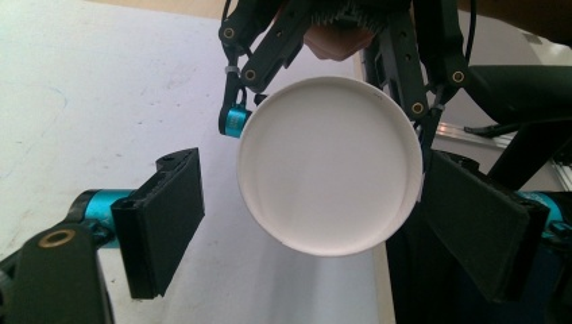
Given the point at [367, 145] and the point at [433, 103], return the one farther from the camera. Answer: the point at [433, 103]
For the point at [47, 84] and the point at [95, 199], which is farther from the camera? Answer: the point at [47, 84]
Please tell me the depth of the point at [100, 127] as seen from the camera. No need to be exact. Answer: 0.28 meters
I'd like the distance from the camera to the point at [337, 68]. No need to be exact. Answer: 0.38 meters
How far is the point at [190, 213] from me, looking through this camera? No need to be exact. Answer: 0.10 meters
